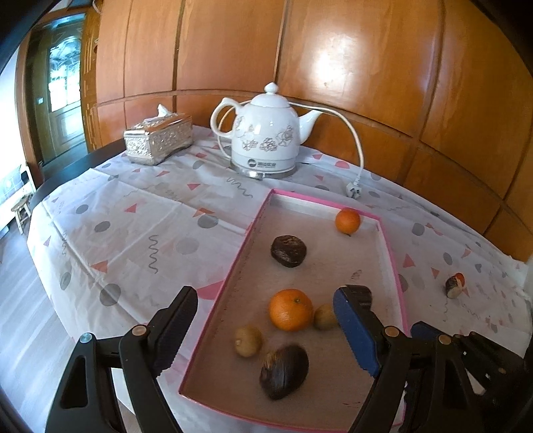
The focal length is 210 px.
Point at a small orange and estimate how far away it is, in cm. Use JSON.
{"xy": [291, 307], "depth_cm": 16.4}
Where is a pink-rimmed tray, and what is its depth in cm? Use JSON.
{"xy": [221, 381], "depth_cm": 13.5}
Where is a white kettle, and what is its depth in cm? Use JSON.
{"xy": [267, 134], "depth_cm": 35.6}
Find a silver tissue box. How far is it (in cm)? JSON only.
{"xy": [156, 137], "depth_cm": 40.1}
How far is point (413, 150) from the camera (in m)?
0.388
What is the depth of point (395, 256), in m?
0.275
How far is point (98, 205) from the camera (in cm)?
29.5
